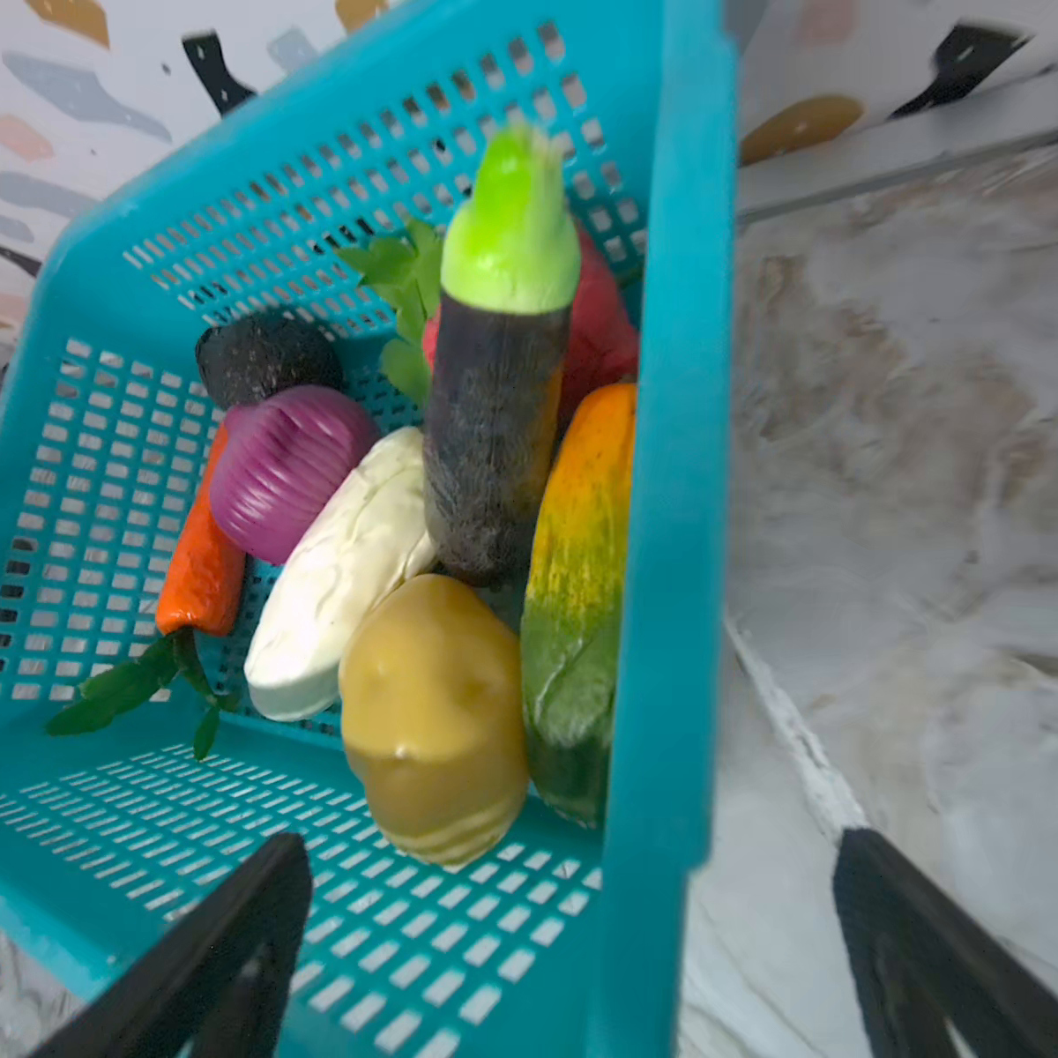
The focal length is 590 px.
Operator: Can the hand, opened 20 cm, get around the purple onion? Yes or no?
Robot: yes
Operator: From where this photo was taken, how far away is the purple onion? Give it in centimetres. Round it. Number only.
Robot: 24
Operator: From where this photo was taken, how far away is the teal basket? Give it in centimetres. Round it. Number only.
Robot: 15
